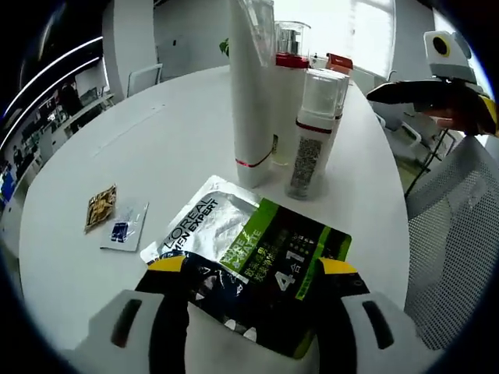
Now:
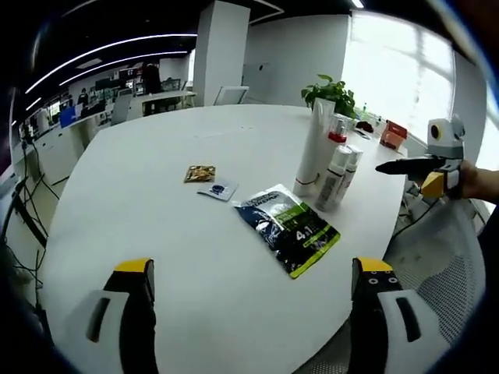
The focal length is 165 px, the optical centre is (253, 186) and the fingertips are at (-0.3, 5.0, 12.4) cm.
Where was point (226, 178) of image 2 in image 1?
[129, 200]
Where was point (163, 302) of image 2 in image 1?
out of view
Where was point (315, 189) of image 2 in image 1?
[276, 164]
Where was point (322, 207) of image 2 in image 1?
[302, 195]
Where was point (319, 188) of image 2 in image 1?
[286, 164]
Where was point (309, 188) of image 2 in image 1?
[265, 166]
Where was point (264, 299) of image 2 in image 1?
out of view
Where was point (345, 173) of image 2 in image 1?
[334, 123]
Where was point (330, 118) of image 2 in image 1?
[271, 28]
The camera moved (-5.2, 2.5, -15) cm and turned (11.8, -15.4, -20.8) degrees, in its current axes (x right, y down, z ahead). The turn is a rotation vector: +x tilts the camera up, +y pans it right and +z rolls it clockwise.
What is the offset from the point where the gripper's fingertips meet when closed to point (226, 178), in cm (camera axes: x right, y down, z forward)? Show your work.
Match in image 1: (129, 200)
Lens distortion: too large to triangulate
Depth by eye ≈ 34.4 cm
Right of the camera ≈ -5.8 cm
Down from the camera ≈ -1.7 cm
Offset = (right, down, depth) − fingertips = (-5.8, -1.7, 34.4) − (-0.3, 5.0, 12.4) = (-5.5, -6.7, 22.0) cm
Between the fingers? no
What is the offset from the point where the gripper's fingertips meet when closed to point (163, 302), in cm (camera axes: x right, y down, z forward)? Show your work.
Match in image 1: out of view, so can't triangulate
Depth by eye ≈ 13.4 cm
Right of the camera ≈ -10.5 cm
Down from the camera ≈ 13.4 cm
Offset = (right, down, depth) − fingertips = (-10.5, 13.4, 13.4) − (-0.3, 5.0, 12.4) = (-10.2, 8.4, 1.0) cm
Between the fingers? no
